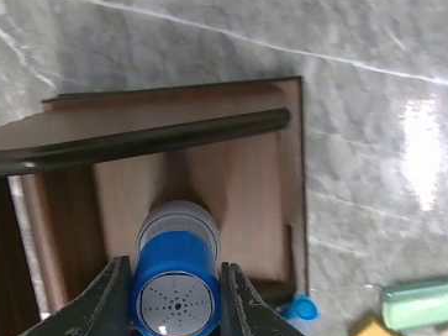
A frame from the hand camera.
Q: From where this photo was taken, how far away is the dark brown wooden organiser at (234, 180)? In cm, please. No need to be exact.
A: Looks like 20 cm.
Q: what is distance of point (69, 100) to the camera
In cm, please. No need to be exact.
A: Around 27 cm.
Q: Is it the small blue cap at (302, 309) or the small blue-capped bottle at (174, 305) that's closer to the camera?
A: The small blue-capped bottle is closer.
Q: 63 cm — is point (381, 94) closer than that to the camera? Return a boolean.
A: true
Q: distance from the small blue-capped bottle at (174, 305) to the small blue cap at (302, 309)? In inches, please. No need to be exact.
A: About 3 in, straight-line.
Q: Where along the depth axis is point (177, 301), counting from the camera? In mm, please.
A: Roughly 130 mm.
